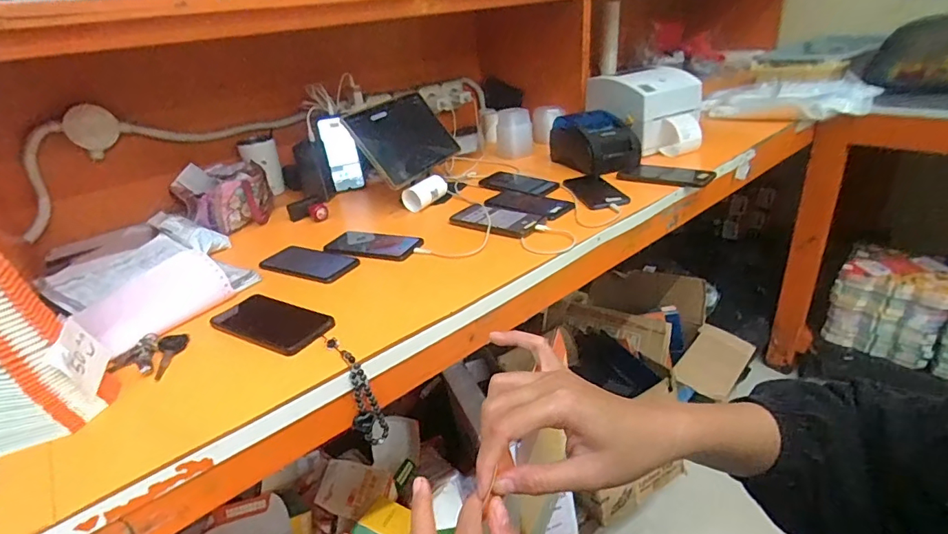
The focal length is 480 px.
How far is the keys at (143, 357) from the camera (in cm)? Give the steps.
Edge pixels: (106, 370), (189, 336)
Actual size across the view ~ 10.9 cm
Size in the image = sqrt((189 - 106)**2 + (370 - 336)**2) = 90 px
Distance = focal length * actual size / size in the image = 480 * 10.9 / 90 = 58.1 cm
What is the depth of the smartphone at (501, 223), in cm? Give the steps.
Edge pixels: (452, 215), (535, 230)
Actual size across the view ~ 15.0 cm
Size in the image = sqrt((535 - 452)**2 + (230 - 215)**2) = 84 px
Distance = focal length * actual size / size in the image = 480 * 15.0 / 84 = 85.7 cm
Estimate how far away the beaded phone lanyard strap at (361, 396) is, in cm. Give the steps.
Edge pixels: (331, 337), (379, 444)
Actual size across the view ~ 13.6 cm
Size in the image = sqrt((379 - 331)**2 + (444 - 337)**2) = 117 px
Distance = focal length * actual size / size in the image = 480 * 13.6 / 117 = 55.8 cm
